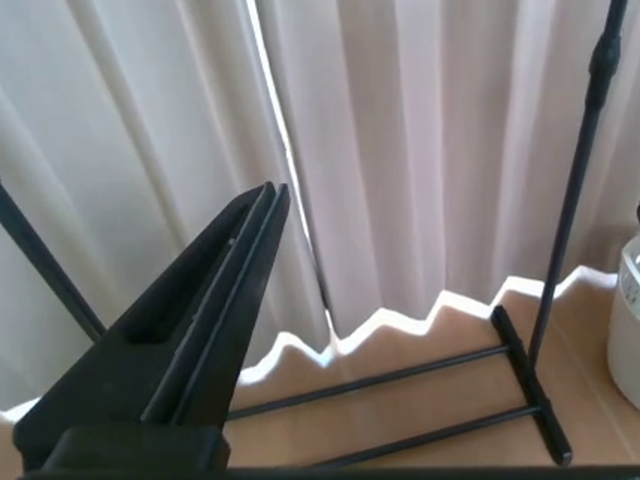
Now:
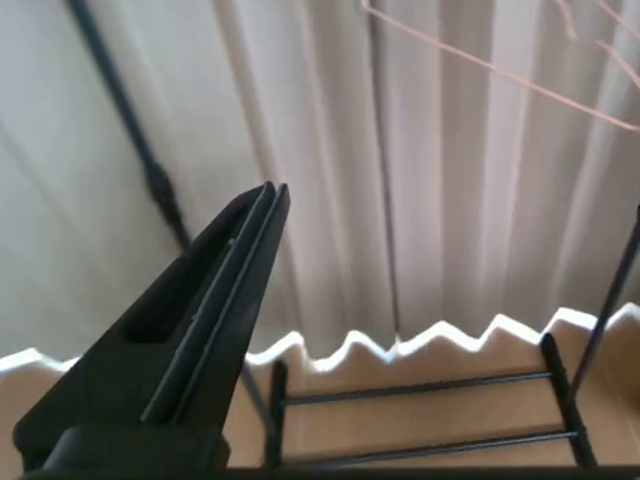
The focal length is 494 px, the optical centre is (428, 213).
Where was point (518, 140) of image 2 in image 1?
[437, 83]
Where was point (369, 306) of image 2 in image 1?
[296, 303]
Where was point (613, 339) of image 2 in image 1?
[567, 303]
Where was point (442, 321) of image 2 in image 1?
[382, 308]
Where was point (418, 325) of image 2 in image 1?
[355, 317]
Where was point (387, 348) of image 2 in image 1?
[322, 347]
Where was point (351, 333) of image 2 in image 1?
[280, 335]
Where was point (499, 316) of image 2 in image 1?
[443, 294]
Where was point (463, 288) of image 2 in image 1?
[399, 269]
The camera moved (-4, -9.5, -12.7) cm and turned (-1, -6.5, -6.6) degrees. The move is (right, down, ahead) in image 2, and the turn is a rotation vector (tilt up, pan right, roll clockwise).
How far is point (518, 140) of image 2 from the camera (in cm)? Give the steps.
Match in image 1: (437, 83)
Lens distortion: small
Without the rotation = (437, 83) rotated by (1, 6.5, 6.6) degrees = (509, 78)
Parallax in y = 78 - 140 = -62 px
Pixels from centre = 78 - 213 = -135 px
Depth = (focal length * move down - pixels from centre * move ahead) / parallax = (494 * (-9.5) - (-135) * (-12.7)) / (-62) = (-4693 - 1714.5) / (-62) = -6407.5 / (-62) = 103.3 cm
